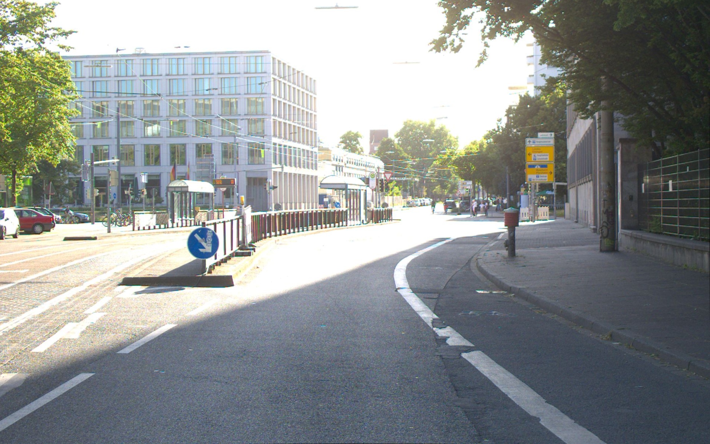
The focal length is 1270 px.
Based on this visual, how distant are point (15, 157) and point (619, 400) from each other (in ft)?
224

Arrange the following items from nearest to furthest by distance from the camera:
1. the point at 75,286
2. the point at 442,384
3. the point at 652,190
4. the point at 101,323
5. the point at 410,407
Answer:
the point at 410,407 < the point at 442,384 < the point at 101,323 < the point at 75,286 < the point at 652,190

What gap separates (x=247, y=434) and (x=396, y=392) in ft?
7.44

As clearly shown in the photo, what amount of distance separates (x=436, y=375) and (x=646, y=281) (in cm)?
1162

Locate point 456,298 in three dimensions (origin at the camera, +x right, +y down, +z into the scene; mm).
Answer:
(1742, 1361, 21342)

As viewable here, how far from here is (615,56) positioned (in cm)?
2848

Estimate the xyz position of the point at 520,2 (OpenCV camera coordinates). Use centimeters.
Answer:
(345, -441, 2610)

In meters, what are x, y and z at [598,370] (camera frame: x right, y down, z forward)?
(2.36, 1.46, 12.18)

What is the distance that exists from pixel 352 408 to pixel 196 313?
775 centimetres

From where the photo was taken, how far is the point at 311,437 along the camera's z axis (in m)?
8.42

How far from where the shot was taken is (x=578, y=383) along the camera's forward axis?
11.2 metres

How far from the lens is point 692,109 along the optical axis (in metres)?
28.6

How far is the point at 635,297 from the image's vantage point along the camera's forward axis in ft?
64.1

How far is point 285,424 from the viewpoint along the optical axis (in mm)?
8885

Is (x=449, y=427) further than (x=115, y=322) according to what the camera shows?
No

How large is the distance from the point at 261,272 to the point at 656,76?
1042cm

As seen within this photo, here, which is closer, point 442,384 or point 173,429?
point 173,429

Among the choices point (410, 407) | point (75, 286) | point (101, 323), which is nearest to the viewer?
point (410, 407)

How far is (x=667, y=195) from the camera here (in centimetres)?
3277

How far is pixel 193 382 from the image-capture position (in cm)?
1081

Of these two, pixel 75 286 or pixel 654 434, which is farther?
pixel 75 286

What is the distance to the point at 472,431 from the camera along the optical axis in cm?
882

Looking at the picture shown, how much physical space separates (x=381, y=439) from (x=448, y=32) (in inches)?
799
